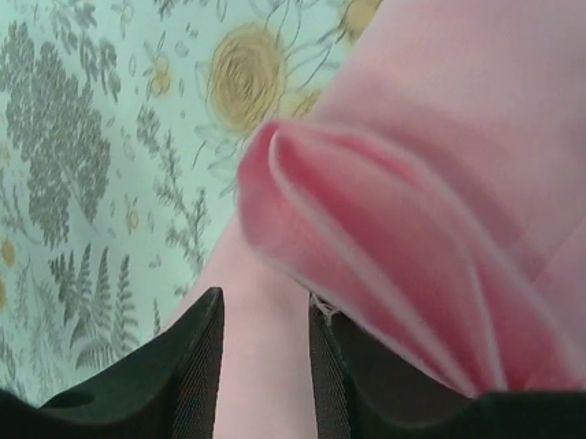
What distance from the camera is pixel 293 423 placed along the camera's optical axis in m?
0.186

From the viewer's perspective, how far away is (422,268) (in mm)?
142

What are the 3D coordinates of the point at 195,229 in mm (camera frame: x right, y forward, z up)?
(-40, 219, -4)

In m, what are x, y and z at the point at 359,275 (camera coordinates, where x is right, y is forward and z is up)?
(0.018, 0.145, -0.015)

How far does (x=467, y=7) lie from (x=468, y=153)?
0.036 m

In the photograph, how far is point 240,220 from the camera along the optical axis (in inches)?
6.92

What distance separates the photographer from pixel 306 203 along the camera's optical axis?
15.5cm

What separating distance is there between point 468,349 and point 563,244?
34 mm

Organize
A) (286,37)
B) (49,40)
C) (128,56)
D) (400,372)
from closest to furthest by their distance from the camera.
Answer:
(400,372)
(286,37)
(128,56)
(49,40)

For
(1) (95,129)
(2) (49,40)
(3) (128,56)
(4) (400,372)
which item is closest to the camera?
(4) (400,372)

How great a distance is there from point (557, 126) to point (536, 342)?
0.166ft

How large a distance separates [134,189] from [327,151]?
12.3 centimetres

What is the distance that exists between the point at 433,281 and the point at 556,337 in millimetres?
31

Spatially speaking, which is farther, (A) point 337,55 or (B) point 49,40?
(B) point 49,40

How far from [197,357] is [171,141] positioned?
0.477 ft

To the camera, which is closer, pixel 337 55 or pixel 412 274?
pixel 412 274

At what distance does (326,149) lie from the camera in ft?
0.510

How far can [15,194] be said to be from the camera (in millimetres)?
339

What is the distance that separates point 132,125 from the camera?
0.244 metres

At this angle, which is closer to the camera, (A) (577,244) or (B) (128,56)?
(A) (577,244)

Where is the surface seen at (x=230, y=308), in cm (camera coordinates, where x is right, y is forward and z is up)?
(-2.3, 20.1, -3.3)

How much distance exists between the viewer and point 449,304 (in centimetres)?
13.8

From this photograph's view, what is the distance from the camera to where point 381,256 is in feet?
0.483
